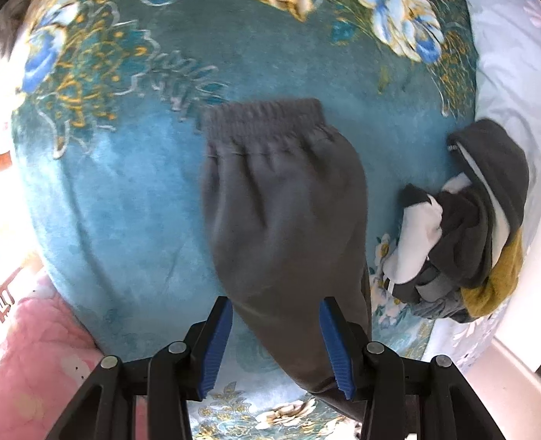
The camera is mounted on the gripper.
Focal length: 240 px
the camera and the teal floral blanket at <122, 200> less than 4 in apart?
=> No.
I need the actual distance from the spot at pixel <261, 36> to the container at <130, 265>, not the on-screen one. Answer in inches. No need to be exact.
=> I don't see the container anywhere in the frame.
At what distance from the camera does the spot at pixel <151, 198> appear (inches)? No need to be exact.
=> 9 in.
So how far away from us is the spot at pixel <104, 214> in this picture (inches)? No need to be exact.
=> 9 in.
